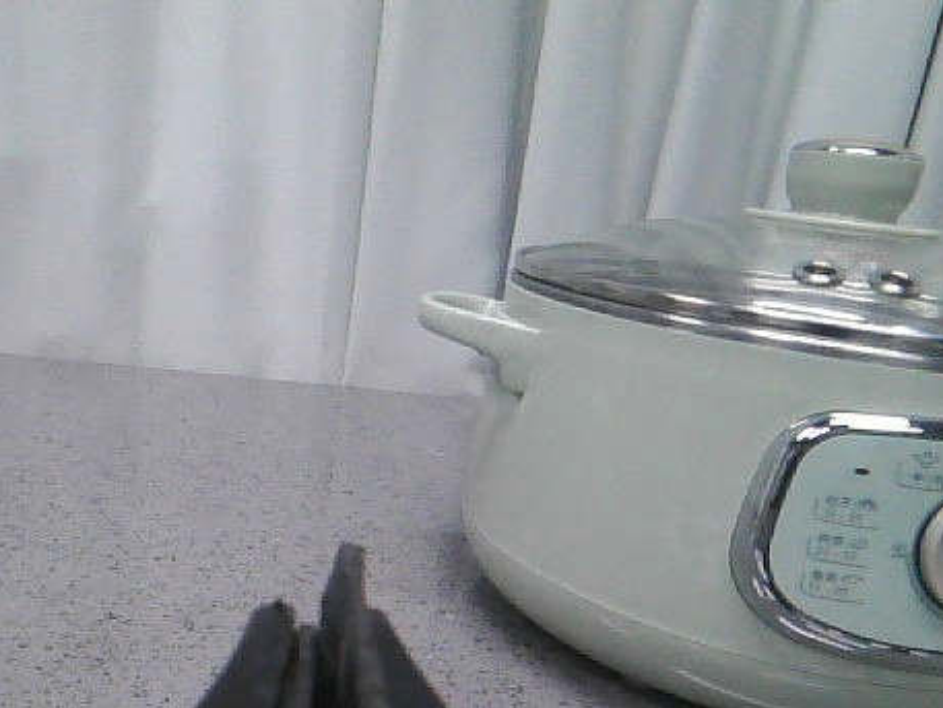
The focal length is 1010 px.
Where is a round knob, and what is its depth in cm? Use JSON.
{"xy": [855, 178], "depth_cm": 36.8}
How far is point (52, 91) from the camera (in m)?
0.709
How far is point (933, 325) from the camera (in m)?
0.291
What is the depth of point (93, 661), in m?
0.341
